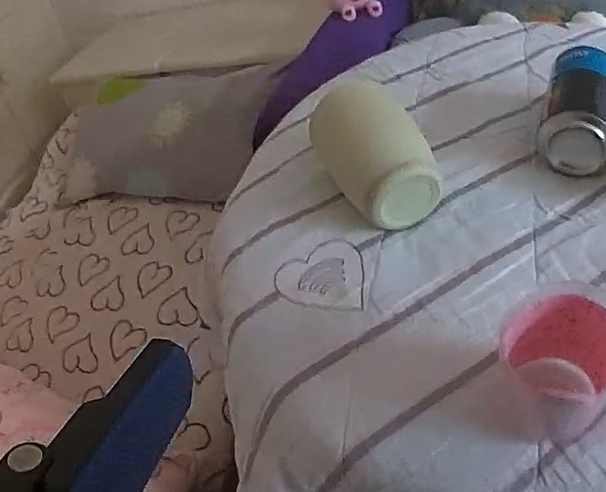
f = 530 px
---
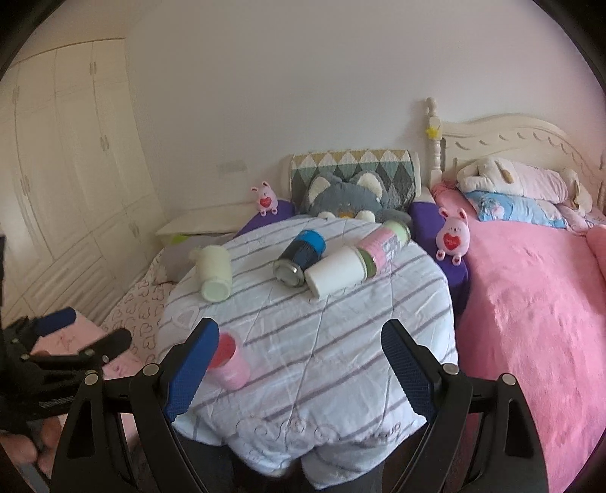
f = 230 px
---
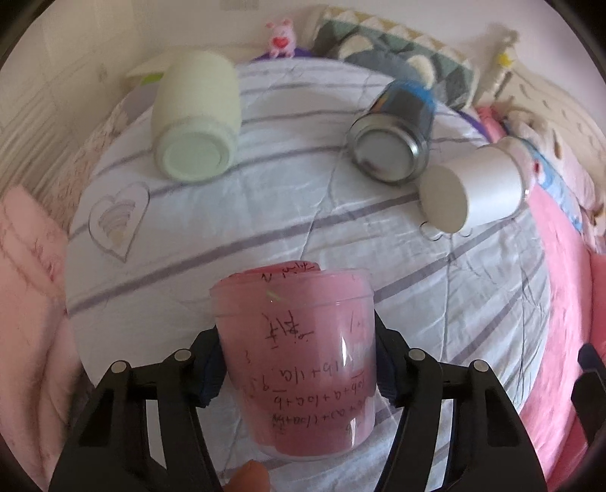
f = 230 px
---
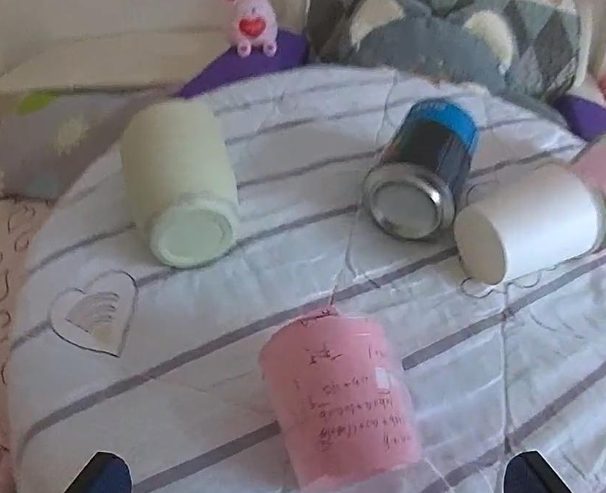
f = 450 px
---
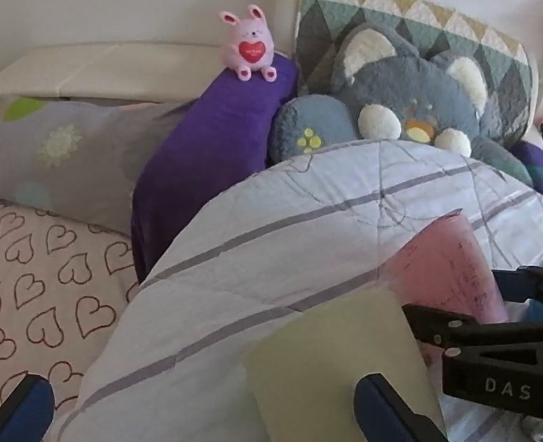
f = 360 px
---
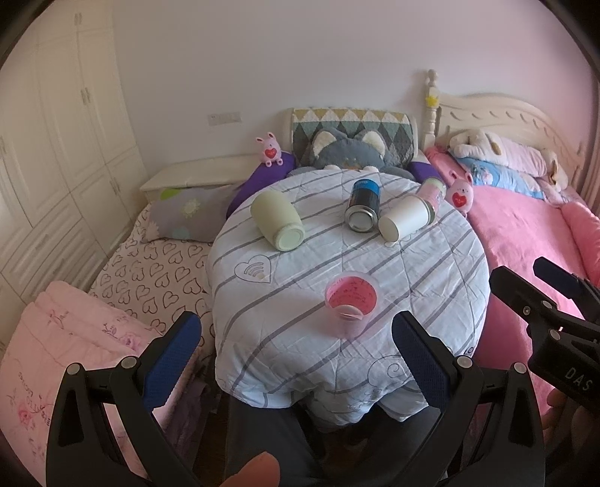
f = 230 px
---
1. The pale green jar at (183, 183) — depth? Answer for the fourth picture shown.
~0.260 meters.
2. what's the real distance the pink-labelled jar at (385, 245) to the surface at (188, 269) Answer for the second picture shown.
~1.137 meters.
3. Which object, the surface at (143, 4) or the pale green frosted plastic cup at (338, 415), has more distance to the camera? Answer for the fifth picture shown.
The surface at (143, 4).
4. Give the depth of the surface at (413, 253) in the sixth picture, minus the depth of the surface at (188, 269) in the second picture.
-0.845 meters.
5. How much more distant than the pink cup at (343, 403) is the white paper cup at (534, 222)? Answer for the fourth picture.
~0.087 meters.
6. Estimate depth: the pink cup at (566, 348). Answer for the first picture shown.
~0.220 meters.
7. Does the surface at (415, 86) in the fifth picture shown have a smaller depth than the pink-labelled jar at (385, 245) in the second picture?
Nope.
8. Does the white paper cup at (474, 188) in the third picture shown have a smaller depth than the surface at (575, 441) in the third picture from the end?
Yep.
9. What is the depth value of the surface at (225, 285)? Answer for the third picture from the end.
~0.278 meters.
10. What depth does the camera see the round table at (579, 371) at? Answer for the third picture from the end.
~0.229 meters.
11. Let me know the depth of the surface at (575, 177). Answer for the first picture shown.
~0.376 meters.
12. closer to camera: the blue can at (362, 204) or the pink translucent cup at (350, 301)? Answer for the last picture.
The pink translucent cup.
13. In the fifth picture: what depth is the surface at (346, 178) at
~0.302 meters.
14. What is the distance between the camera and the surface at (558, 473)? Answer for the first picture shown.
~0.237 meters.
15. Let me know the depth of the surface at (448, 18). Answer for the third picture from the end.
~0.874 meters.
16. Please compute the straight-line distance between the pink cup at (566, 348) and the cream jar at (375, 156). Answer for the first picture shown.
~0.190 meters.
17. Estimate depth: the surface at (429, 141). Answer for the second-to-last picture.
~0.749 meters.
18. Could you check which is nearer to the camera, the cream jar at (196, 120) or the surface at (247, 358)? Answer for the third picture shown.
The surface at (247, 358).
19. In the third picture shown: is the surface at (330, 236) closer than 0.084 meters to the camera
Nope.
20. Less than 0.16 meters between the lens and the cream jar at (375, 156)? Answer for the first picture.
Nope.
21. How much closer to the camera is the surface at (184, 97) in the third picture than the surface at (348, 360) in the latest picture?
0.143 meters.
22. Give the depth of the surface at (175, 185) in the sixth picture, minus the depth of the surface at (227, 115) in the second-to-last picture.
0.691 meters.
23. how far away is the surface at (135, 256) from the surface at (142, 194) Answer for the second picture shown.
~0.565 meters.
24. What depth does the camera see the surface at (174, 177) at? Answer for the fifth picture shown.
~0.527 meters.
